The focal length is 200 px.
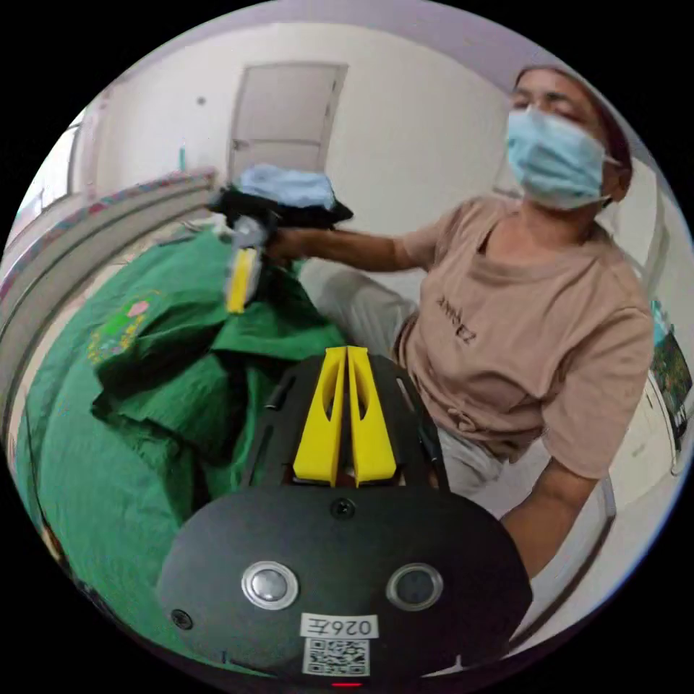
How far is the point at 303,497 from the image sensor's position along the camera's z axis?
0.048 m

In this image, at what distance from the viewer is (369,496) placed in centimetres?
4.9

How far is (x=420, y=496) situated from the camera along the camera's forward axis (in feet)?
0.158

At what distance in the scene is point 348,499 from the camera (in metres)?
0.048
